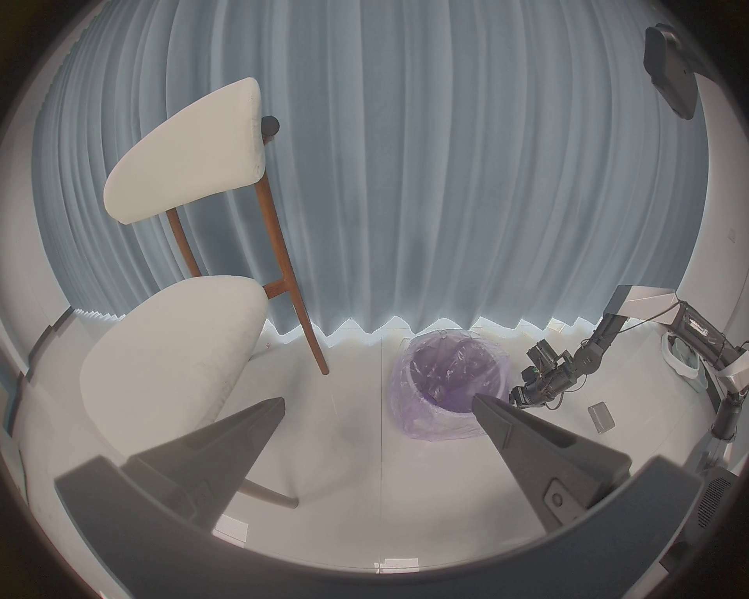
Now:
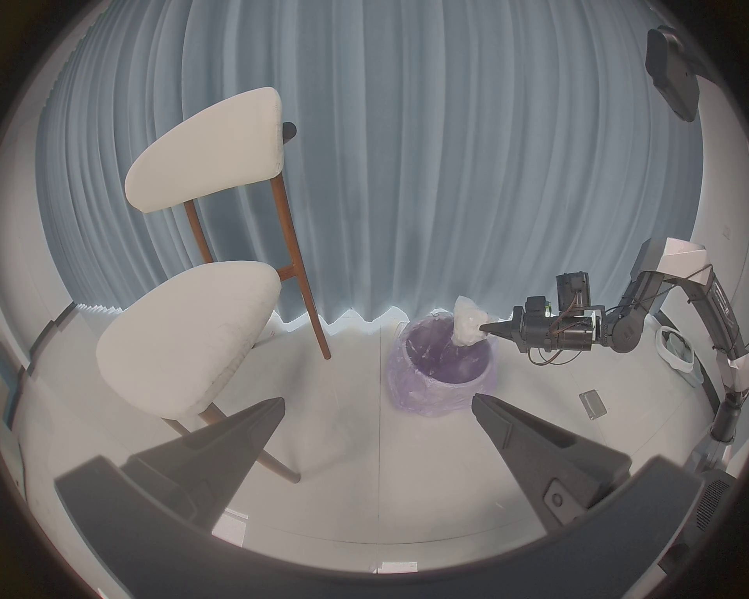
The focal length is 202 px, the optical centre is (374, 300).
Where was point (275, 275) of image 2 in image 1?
[262, 293]
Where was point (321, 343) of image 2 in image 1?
[318, 359]
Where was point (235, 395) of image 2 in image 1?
[229, 412]
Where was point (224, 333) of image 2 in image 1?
[199, 374]
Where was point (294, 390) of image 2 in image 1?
[291, 407]
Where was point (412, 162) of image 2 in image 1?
[416, 161]
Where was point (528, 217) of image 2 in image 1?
[540, 221]
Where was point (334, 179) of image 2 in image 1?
[329, 180]
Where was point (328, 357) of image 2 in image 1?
[326, 373]
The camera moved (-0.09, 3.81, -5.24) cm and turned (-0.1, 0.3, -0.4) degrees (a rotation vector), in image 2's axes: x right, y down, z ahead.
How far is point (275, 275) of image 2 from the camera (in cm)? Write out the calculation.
Match in image 1: (262, 293)
Lens distortion: too large to triangulate
Estimated depth ≈ 38.6 cm
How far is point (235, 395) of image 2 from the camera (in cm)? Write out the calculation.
Match in image 1: (229, 412)
Lens distortion: too large to triangulate
Estimated depth ≈ 58.8 cm
